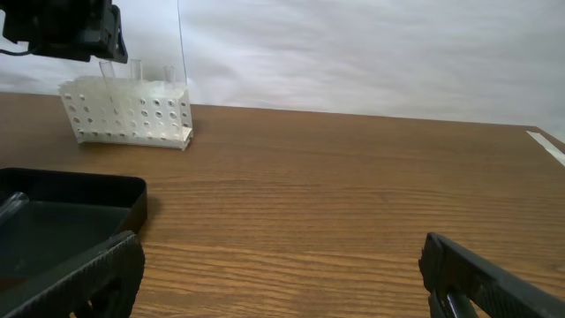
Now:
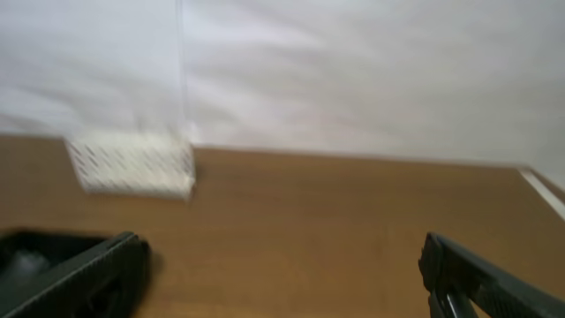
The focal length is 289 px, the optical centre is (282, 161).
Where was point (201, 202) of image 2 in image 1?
[199, 153]
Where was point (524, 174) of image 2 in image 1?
[531, 133]
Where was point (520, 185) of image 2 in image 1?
[528, 145]
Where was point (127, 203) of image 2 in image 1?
[123, 153]
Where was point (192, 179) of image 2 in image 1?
[189, 131]
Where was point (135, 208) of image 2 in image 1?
[131, 157]
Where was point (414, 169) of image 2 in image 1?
[419, 128]
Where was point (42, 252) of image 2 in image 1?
[34, 191]
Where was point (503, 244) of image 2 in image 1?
[510, 195]
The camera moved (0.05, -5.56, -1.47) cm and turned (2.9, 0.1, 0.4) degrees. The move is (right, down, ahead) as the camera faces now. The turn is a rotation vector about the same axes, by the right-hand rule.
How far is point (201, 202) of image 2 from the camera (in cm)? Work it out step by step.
Match in image 1: (199, 153)
Lens distortion: small
Without the rotation = (199, 153) rotated by (-2.9, -0.1, -0.4) degrees = (198, 168)
Disparity in y = 168 - 202 = -34 px
Pixels from centre = 168 - 161 = 7 px
Depth = (focal length * move down - pixels from centre * move ahead) / disparity = (289 * (-5.56) - 7 * (-1.47)) / (-34) = (-1606.84 - (-10.29)) / (-34) = -1596.55 / (-34) = 47.0 cm
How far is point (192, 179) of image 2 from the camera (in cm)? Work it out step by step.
Match in image 1: (189, 131)
Lens distortion: small
Without the rotation = (189, 131) rotated by (-2.9, -0.1, -0.4) degrees = (189, 146)
Disparity in y = 146 - 179 = -33 px
Pixels from centre = 146 - 161 = -15 px
Depth = (focal length * move down - pixels from centre * move ahead) / disparity = (289 * (-5.56) - (-15) * (-1.47)) / (-33) = (-1606.84 - 22.05) / (-33) = -1628.89 / (-33) = 49.4 cm
